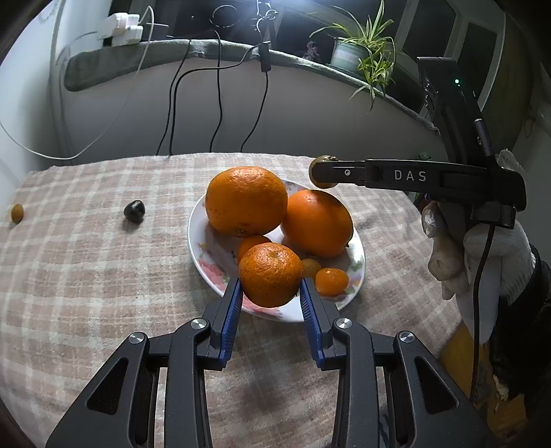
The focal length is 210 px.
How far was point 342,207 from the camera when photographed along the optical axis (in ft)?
0.650

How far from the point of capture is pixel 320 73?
38.7 cm

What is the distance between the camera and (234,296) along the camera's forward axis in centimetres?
10.1

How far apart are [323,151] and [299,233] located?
0.457 metres

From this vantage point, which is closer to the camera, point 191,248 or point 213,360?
point 213,360

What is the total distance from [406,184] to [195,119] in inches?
17.23

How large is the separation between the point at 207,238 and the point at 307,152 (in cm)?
46.0

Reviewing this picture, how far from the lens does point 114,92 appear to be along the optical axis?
0.896 ft

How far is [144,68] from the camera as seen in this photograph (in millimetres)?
265

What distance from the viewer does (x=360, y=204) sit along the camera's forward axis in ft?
1.113

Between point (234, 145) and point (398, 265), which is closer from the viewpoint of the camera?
point (398, 265)

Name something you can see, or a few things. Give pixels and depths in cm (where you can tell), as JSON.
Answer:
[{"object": "potted plant", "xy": [362, 51]}, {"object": "mandarin", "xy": [270, 273], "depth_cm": 10.9}, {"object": "dark fruit", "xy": [134, 211], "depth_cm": 19.3}, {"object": "small brown fruit", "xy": [16, 213]}, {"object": "white floral plate", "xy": [201, 241], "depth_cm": 17.7}]

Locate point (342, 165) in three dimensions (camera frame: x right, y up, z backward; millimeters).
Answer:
(58, 53, -163)

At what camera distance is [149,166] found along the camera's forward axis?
0.271 metres

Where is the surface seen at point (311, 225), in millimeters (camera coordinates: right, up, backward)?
(36, 3, -188)

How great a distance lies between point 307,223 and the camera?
0.621 feet

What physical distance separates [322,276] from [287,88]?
427mm

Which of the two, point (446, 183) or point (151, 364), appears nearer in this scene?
point (151, 364)
